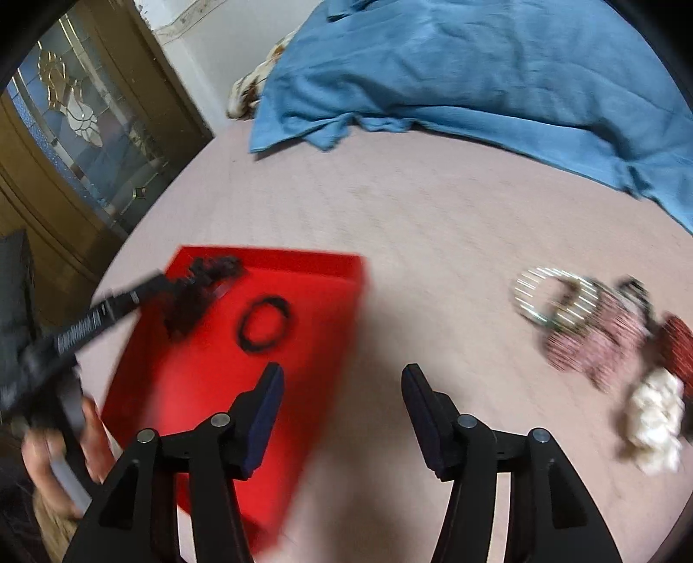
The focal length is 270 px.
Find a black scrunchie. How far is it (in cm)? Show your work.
Location: (280, 303)
Endpoints: (245, 351), (283, 298)
Size in the image = √((283 − 245)² + (351 − 298)²) = 65 px
True size ≈ 5.8 cm
Depth = focal length × true size / size in the image = 270 × 5.8 / 65 = 24.1 cm
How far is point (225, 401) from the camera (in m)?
0.20
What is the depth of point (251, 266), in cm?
26.5
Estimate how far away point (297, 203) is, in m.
0.32
